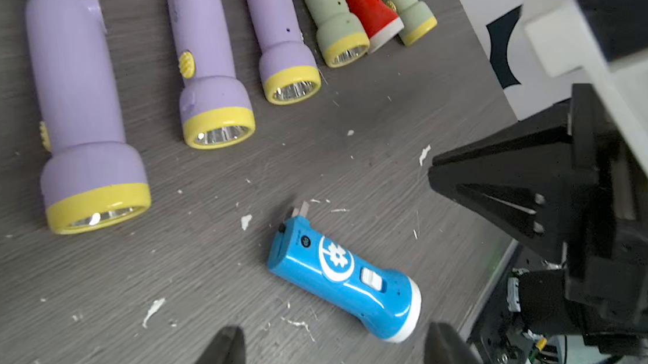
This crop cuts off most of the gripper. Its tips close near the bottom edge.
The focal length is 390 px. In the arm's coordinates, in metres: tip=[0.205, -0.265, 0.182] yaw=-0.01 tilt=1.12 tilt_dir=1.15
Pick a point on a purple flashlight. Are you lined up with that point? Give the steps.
Purple flashlight: pixel (289, 71)
Spot straight below the gripper: (134, 352)
Gap right in the picture ≈ 0.057 m
Gap up in the picture ≈ 0.172 m
Picture right, in the arm's axes = (cos(yaw), sin(yaw)) = (cos(-0.01), sin(-0.01)) = (1.000, -0.010)
Picture up, in the arm's axes = (-sin(yaw), cos(yaw)) = (0.010, 1.000)
Move = gap right × picture right + gap up × picture up = 0.057 × (1.000, -0.010) + 0.172 × (0.010, 1.000) = (0.059, 0.171) m
Target = tip + move = (0.205, -0.265) + (0.059, 0.171) = (0.264, -0.094) m
Distance to move = √(0.059² + 0.171²) = 0.181 m
Lined up (within 0.02 m)? 0.181 ≥ 0.02, so no
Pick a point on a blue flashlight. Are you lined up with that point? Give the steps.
Blue flashlight: pixel (374, 294)
Spot straight below the gripper: (134, 352)
Gap right in the picture ≈ 0.144 m
Gap up in the picture ≈ 0.034 m
Picture right, in the arm's axes = (cos(yaw), sin(yaw)) = (cos(-0.01), sin(-0.01)) = (1.000, -0.010)
Picture up, in the arm's axes = (-sin(yaw), cos(yaw)) = (0.010, 1.000)
Move = gap right × picture right + gap up × picture up = 0.144 × (1.000, -0.010) + 0.034 × (0.010, 1.000) = (0.144, 0.033) m
Target = tip + move = (0.205, -0.265) + (0.144, 0.033) = (0.349, -0.232) m
Distance to move = √(0.144² + 0.033²) = 0.148 m
Lined up (within 0.02 m)? 0.148 ≥ 0.02, so no
